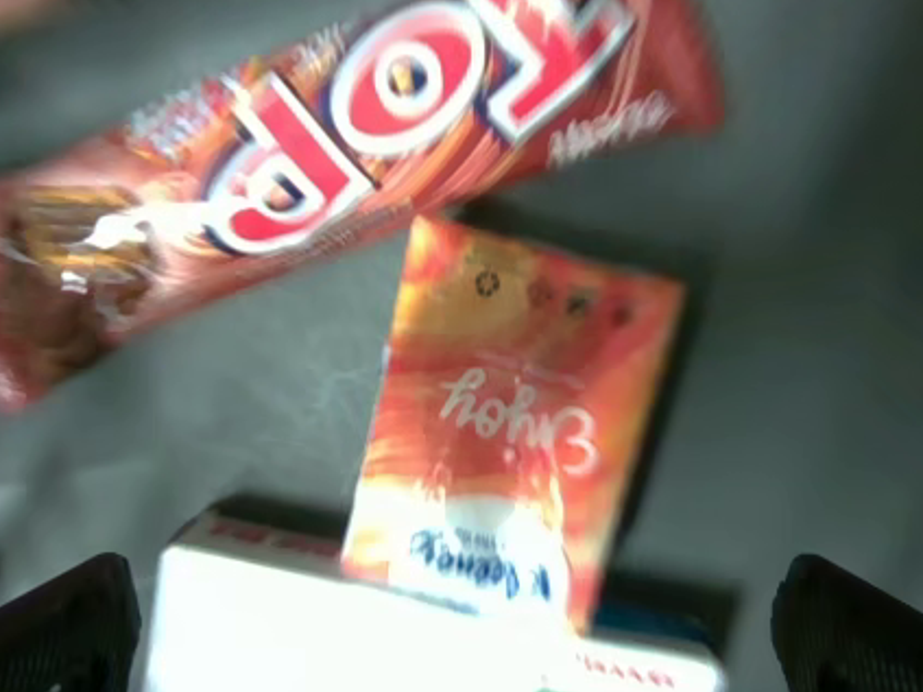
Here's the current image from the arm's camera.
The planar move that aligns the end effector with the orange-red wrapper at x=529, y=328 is 15 millimetres right and 17 millimetres up.
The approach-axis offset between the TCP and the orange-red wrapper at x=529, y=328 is 48 millimetres.
